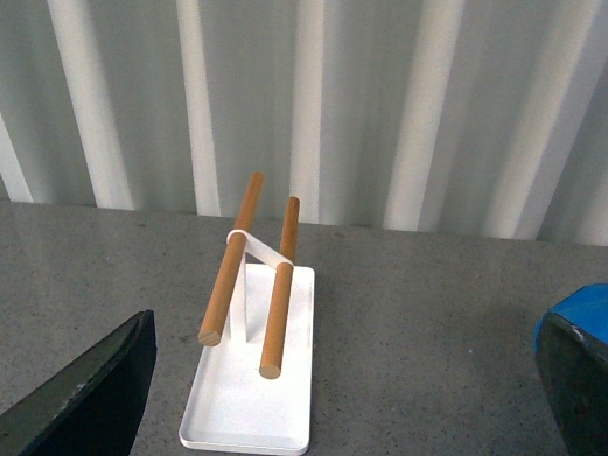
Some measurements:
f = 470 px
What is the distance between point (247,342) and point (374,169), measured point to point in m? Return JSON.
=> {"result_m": 0.328}
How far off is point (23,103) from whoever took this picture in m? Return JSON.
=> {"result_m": 0.637}
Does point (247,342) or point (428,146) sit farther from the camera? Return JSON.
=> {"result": "point (428,146)"}
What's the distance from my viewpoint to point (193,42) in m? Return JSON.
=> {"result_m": 0.549}
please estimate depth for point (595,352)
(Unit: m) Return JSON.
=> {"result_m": 0.083}
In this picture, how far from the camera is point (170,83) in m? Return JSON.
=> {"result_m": 0.624}
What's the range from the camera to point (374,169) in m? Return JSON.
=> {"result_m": 0.675}
